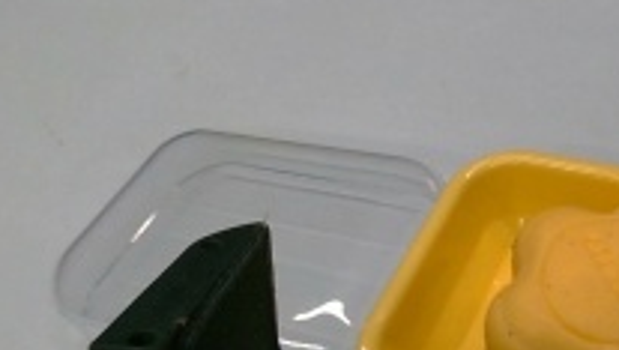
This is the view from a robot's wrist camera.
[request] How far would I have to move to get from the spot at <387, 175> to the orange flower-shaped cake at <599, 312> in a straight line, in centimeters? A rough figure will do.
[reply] About 13 centimeters
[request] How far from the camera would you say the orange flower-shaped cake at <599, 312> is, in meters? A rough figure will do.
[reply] About 0.13 meters
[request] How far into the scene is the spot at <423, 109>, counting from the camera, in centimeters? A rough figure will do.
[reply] About 28 centimeters
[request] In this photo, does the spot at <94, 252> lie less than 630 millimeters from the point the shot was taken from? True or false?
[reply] True
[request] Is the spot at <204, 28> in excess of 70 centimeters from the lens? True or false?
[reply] False
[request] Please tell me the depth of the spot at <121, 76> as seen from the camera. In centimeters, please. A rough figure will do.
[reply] About 39 centimeters
